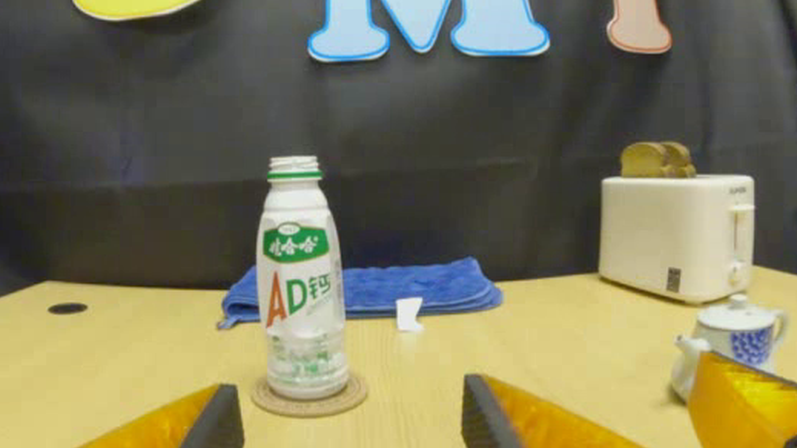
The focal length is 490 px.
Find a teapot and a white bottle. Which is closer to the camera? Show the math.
Teapot: pixel (730, 338), depth ≈ 23.3 cm
White bottle: pixel (301, 280), depth ≈ 34.5 cm
Comparison: 23.3 < 34.5
Closer to the camera: teapot
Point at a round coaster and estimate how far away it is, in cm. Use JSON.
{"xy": [326, 405], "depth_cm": 35.4}
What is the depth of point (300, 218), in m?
0.346
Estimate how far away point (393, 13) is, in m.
0.696
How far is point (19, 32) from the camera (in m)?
0.704
